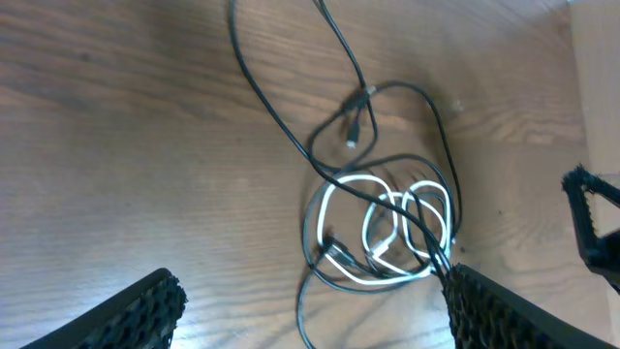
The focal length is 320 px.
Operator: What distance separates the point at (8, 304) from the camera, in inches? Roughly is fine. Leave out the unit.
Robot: 8
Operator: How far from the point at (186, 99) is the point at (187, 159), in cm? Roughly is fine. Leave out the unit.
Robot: 5
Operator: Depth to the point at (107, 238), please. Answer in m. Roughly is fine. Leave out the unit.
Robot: 0.22
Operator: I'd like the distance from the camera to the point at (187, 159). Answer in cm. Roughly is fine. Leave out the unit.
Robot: 26
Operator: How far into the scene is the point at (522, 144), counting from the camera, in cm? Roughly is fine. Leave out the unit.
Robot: 54
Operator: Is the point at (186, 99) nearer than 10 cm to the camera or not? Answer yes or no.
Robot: no
